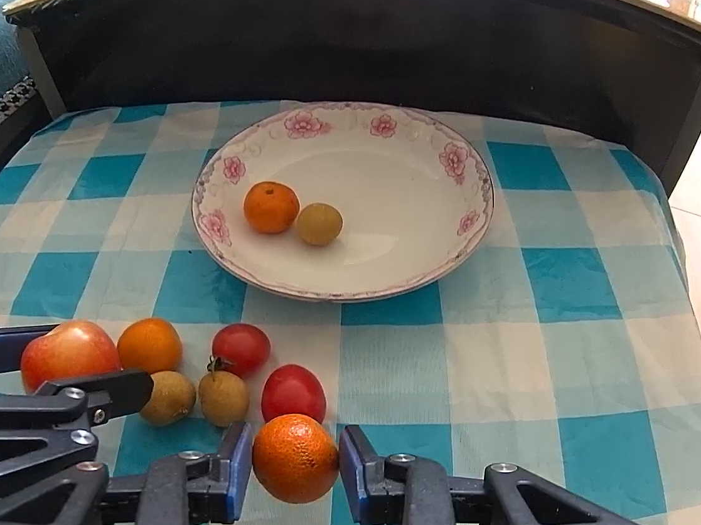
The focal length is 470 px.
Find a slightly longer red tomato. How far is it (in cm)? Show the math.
Position in the image: (294, 389)
Opposite edges: (262, 392), (324, 394)
Apparent size = sqrt((324 - 262)**2 + (394 - 392)**2) = 62 px
Actual size ~ 2.9 cm
Distance = focal length * actual size / apparent size = 470 * 2.9 / 62 = 22.0 cm
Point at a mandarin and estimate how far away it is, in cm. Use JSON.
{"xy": [294, 449], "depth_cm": 13.2}
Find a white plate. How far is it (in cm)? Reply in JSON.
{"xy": [408, 185], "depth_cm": 29.4}
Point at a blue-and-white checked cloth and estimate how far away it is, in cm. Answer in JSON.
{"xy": [555, 355], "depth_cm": 21.9}
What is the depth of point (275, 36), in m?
0.322
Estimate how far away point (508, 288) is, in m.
0.248
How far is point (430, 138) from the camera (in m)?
0.292
